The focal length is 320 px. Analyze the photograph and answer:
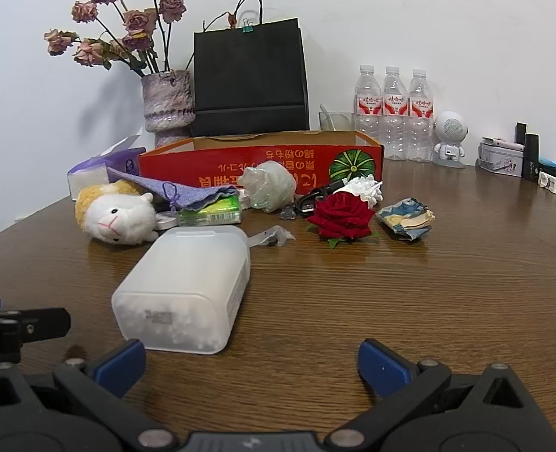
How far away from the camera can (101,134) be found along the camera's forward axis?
912 mm

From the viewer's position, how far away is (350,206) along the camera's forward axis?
291mm

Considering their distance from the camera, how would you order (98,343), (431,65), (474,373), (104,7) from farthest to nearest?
1. (104,7)
2. (431,65)
3. (98,343)
4. (474,373)

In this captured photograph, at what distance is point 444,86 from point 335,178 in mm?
543

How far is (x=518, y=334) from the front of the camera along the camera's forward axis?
6.28 inches

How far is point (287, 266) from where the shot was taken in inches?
10.07

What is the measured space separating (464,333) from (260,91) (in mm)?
652

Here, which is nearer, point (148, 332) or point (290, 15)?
point (148, 332)

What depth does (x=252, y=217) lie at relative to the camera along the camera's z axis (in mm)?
369

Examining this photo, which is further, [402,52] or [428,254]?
[402,52]

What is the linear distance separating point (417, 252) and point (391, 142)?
0.548 metres

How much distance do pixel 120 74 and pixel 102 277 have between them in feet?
2.754

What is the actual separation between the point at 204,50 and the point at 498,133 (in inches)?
30.15

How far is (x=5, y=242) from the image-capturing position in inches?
14.43

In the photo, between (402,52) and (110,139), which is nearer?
(402,52)

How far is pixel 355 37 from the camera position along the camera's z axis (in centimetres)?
70.3

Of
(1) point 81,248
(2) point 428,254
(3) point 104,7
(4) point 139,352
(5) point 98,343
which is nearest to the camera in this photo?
(4) point 139,352

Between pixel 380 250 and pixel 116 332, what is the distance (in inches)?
8.71

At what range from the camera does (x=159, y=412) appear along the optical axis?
0.412 ft

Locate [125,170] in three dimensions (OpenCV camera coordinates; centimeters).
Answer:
(-27.1, -10.6, 53.9)

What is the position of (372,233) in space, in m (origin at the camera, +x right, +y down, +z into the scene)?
(0.093, 0.006, 0.313)

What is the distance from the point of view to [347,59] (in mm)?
727

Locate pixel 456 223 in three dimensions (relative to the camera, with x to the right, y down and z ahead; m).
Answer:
(0.206, -0.008, 0.339)
